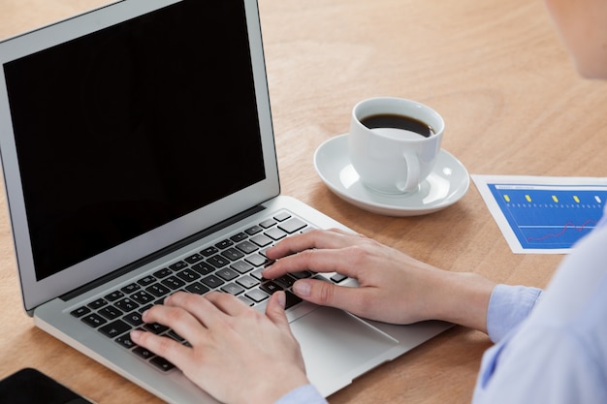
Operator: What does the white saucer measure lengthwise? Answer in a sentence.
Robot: The physical length of the white saucer comes to roughly 0.16 metres.
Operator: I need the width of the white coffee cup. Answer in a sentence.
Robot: Width-wise, the white coffee cup comes in at 0.09 metres.
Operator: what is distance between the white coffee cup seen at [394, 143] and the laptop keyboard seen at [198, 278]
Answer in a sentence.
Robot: The white coffee cup seen at [394, 143] and the laptop keyboard seen at [198, 278] sit about 0.26 metres from each other.
